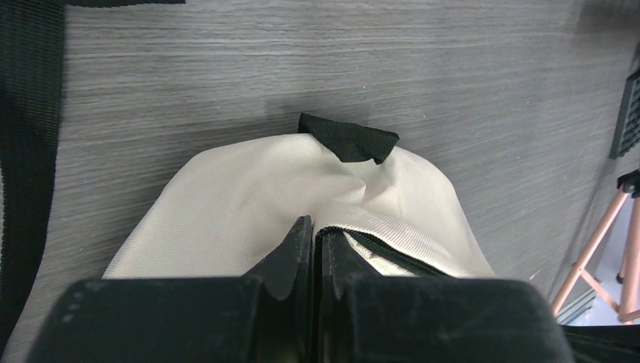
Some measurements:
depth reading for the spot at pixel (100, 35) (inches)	5.8
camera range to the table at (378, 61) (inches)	9.1
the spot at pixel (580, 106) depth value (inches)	15.9
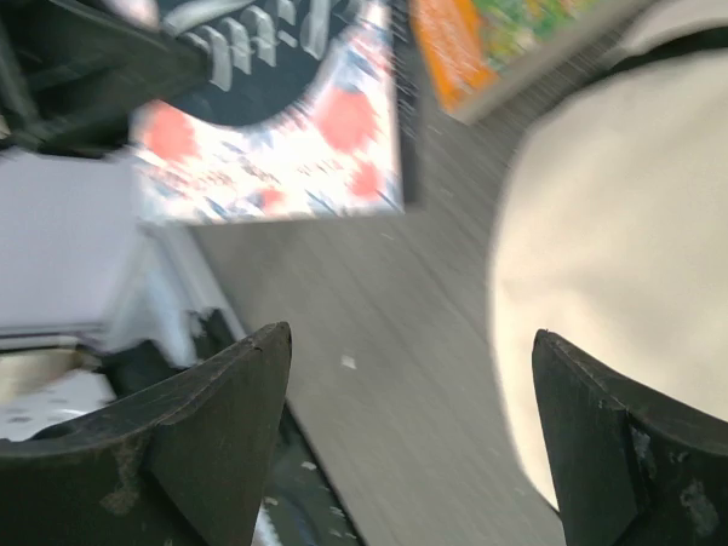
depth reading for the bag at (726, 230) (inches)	10.2
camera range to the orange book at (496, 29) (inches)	14.8
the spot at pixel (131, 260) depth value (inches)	32.4
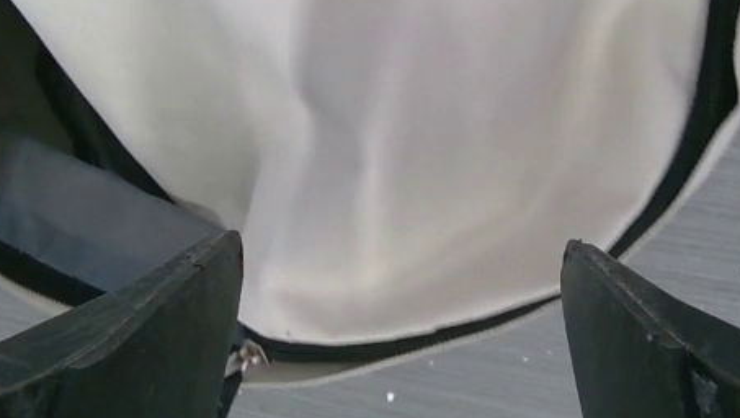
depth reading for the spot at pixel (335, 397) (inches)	14.2
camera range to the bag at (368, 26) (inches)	8.1
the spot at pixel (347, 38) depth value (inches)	8.1
